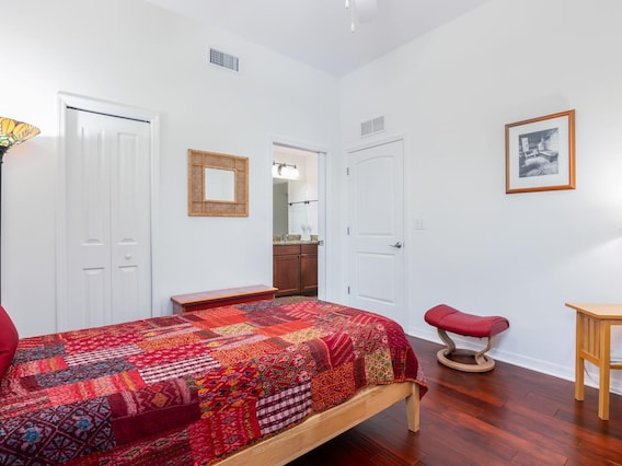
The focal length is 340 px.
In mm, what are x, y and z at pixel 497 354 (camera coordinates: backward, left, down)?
(-2900, -1600, 1046)

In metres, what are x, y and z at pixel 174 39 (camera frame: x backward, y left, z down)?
(-3.04, 1.21, -1.71)

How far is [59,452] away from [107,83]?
8.89 ft

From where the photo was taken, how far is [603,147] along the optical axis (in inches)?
92.2

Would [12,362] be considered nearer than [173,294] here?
Yes

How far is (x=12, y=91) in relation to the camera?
2378mm

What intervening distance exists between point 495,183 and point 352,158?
5.75 feet

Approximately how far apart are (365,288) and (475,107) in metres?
2.22

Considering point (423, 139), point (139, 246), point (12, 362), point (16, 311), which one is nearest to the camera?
point (12, 362)

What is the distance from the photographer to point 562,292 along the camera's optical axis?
8.33 feet

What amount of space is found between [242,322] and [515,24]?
3115 mm

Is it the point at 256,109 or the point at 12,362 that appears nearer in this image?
the point at 12,362

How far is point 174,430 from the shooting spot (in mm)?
1077

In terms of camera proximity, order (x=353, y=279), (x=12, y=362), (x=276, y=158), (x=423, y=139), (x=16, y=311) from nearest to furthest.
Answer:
(x=12, y=362), (x=16, y=311), (x=423, y=139), (x=353, y=279), (x=276, y=158)

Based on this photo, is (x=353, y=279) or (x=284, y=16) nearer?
(x=284, y=16)

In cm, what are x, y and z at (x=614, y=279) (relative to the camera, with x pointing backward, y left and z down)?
(-230, -208, 32)

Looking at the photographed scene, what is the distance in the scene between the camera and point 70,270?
8.54 ft

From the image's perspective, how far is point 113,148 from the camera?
9.14ft

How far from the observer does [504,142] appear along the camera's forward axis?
9.38 ft

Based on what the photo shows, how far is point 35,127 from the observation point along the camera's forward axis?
237 centimetres

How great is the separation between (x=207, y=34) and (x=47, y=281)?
2.52m

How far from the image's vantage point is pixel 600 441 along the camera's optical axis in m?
1.74

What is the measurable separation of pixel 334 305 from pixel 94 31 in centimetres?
277
